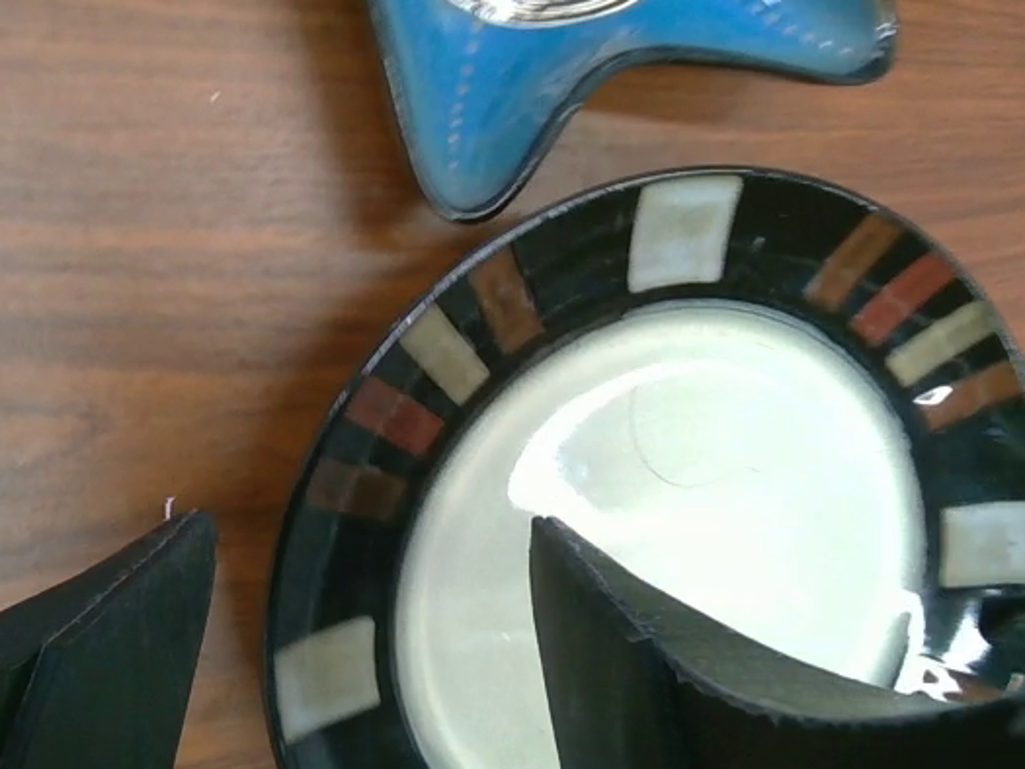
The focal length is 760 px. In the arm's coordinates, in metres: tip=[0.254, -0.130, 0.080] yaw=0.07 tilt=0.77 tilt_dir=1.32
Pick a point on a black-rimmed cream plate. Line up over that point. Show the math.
Black-rimmed cream plate: at (733, 371)
Where the gripper would land: (344, 505)
Error right in the image: about 0.108 m
Error up in the image: about 0.028 m
Image right, in the arm's axes = (cos(yaw), sin(yaw)) = (cos(0.07), sin(0.07)) = (0.998, 0.070)
Image up, in the arm's axes = (-sin(yaw), cos(yaw)) = (-0.070, 0.998)
Move = error right * image right + error up * image up = 0.108 * (0.998, 0.070) + 0.028 * (-0.070, 0.998) = (0.106, 0.036) m
Target = tip + move = (0.254, -0.130) + (0.106, 0.036) = (0.360, -0.094) m
Distance to move = sqrt(0.106^2 + 0.036^2) = 0.112 m
Lined up before moving (within 0.02 m)? 0.112 >= 0.02, so no
